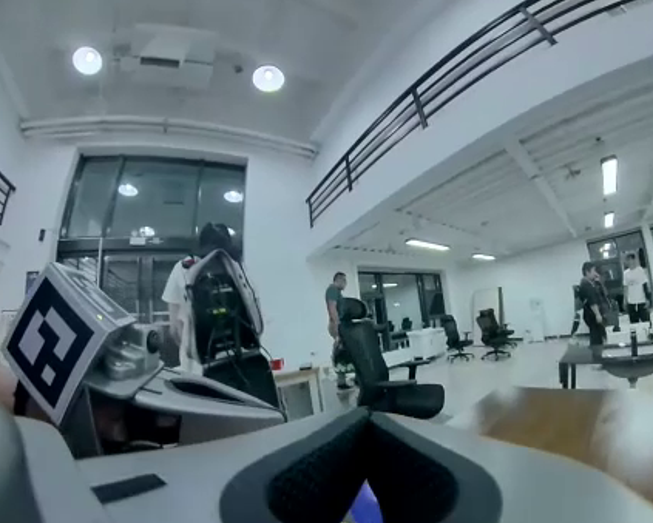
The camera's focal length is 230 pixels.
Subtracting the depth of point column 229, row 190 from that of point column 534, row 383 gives -255 centimetres.
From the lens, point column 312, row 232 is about 452 centimetres away.
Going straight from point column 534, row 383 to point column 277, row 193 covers 582 centimetres.
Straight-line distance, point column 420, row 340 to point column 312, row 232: 360 centimetres.
